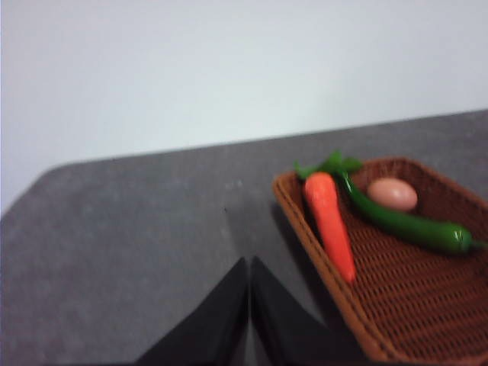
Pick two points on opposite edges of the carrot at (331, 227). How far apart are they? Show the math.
True span ≈ 2.8 cm
Edge pixels: (318, 231), (344, 225)
Span in pixels = √((344 − 318)² + (231 − 225)²) = 27 px
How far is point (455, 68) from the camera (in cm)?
77.3
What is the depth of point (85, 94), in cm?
67.6
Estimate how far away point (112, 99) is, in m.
0.689
